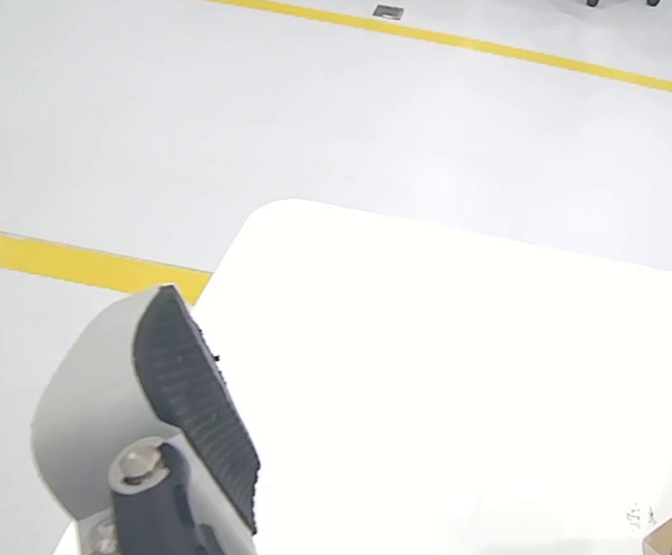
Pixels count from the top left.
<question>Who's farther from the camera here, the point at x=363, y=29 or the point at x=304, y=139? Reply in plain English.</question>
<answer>The point at x=363, y=29 is further.</answer>
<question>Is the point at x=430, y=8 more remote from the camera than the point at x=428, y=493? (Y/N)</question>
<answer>Y.</answer>
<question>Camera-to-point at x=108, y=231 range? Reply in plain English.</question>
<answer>Estimated at 4.8 feet.</answer>
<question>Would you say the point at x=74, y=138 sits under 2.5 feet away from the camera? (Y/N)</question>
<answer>N.</answer>
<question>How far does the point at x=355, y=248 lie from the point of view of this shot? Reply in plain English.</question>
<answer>1.8 feet or so.</answer>
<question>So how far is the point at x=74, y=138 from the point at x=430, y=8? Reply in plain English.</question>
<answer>About 4.7 feet apart.</answer>
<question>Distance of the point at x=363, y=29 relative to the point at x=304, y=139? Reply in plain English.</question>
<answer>Best guess: 2.4 feet.</answer>
